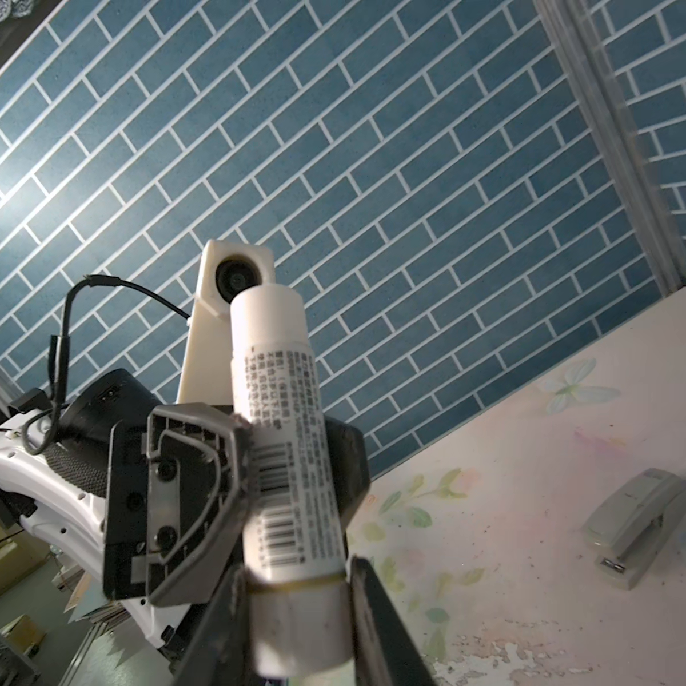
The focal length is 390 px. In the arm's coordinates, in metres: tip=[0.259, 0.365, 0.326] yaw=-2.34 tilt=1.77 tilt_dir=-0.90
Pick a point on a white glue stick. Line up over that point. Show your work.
White glue stick: pixel (275, 385)
Where the gripper would land: (290, 580)
Gap right in the picture ≈ 0.019 m (as if seen from straight overhead; perspective puts the point's pixel left of the landing spot)
Gap up in the picture ≈ 0.020 m
Picture right, in the arm's axes = (cos(yaw), sin(yaw)) = (cos(-2.34), sin(-2.34)) = (-0.696, -0.718)
Picture up, in the arm's axes = (-sin(yaw), cos(yaw)) = (0.718, -0.696)
Move = gap right × picture right + gap up × picture up = 0.019 × (-0.696, -0.718) + 0.020 × (0.718, -0.696) = (0.001, -0.028) m
New position = tip + move = (0.259, 0.365) + (0.001, -0.028) = (0.260, 0.337) m
Distance to move = √(0.001² + (-0.028)²) = 0.028 m
Lined up already (within 0.02 m)? 0.028 ≥ 0.02, so no
